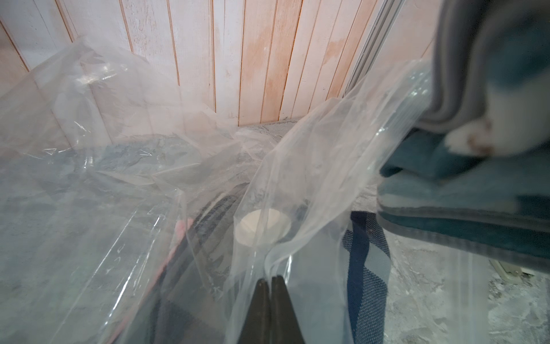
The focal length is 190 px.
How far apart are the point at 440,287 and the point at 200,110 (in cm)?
54.6

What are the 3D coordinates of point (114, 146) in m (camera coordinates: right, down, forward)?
(-0.302, -0.050, 0.372)

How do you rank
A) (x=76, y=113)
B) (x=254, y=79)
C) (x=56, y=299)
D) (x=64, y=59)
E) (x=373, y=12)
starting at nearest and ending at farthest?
(x=56, y=299) → (x=64, y=59) → (x=76, y=113) → (x=254, y=79) → (x=373, y=12)

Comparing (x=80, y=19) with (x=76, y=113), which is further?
(x=76, y=113)

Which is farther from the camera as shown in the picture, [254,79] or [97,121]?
[254,79]

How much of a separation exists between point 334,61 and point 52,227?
0.673 meters

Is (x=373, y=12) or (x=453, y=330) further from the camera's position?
(x=373, y=12)

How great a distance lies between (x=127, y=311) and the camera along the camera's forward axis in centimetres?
21.4

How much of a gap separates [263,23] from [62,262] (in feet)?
1.615

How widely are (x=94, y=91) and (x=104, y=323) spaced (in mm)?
336

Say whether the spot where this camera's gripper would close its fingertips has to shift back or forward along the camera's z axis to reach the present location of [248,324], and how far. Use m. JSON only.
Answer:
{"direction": "back", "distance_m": 0.030}

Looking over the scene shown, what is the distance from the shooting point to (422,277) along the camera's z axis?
0.308m

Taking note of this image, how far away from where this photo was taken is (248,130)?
485 millimetres

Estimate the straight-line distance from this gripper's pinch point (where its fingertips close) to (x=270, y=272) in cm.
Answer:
0.5

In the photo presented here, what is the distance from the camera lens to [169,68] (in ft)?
1.204

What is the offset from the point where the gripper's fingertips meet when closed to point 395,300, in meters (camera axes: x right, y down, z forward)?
(0.179, 0.120, 0.181)

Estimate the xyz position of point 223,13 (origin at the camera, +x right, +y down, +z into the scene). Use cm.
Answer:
(-9.0, -28.0, 35.9)

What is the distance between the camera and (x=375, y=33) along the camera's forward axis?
0.544m

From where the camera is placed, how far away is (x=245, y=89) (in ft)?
1.539

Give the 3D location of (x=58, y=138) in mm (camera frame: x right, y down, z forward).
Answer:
(-376, -60, 340)

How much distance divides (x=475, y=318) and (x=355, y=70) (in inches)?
23.84

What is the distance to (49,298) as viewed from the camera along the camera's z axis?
0.210 meters

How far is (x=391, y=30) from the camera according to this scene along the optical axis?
0.530 meters

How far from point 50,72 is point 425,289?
0.655m

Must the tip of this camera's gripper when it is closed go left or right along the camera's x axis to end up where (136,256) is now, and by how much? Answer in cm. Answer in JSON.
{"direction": "left", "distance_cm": 17.7}

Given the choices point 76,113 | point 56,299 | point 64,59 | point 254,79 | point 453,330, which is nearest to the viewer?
point 56,299

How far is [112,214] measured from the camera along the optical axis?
0.283 meters
